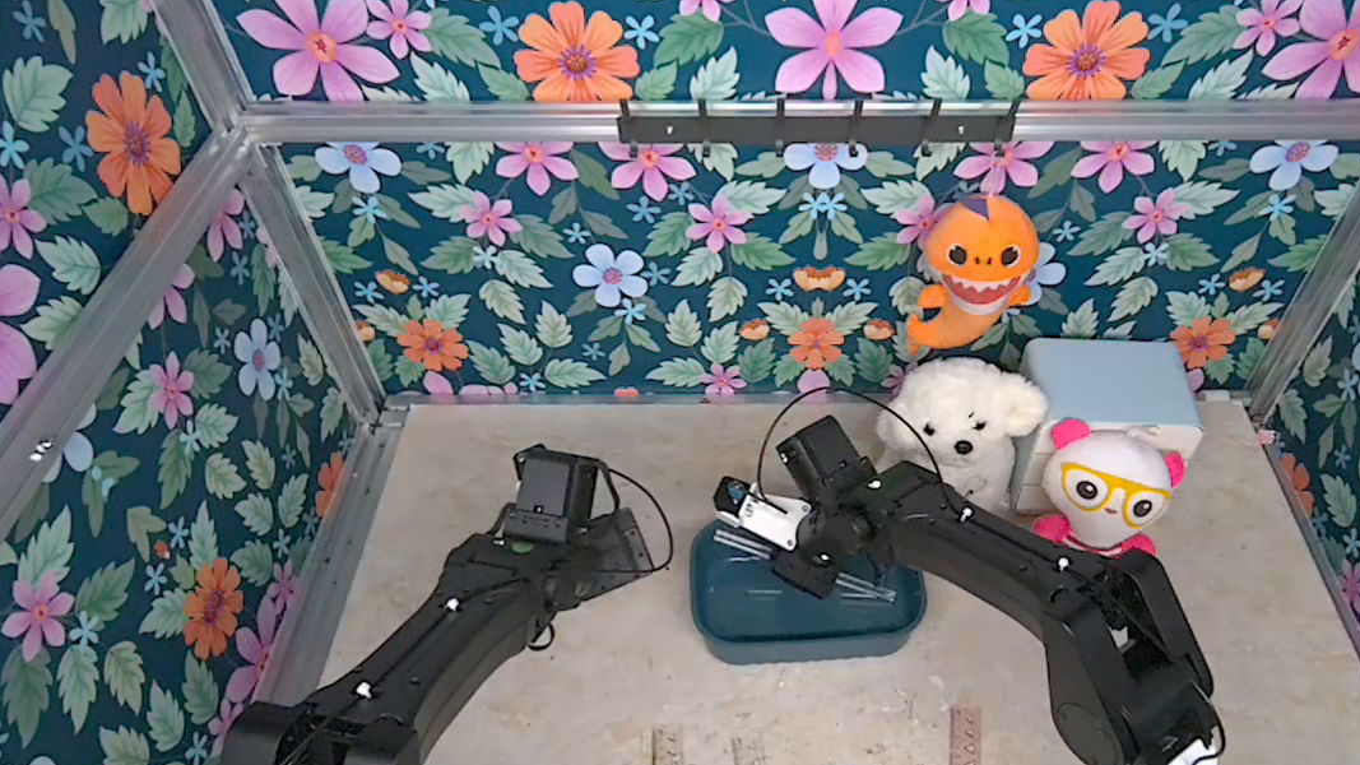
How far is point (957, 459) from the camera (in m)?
0.980
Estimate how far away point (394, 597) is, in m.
1.043
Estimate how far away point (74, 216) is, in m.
0.759
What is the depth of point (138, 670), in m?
0.847
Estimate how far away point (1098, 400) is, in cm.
100.2
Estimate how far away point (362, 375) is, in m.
1.215
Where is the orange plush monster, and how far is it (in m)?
(983, 251), 0.986 m
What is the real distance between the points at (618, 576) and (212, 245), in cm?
55.1
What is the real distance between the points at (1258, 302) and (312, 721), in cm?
113.3
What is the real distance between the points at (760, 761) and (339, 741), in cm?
51.1
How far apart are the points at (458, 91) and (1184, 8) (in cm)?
71.0
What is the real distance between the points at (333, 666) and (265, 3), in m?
0.652
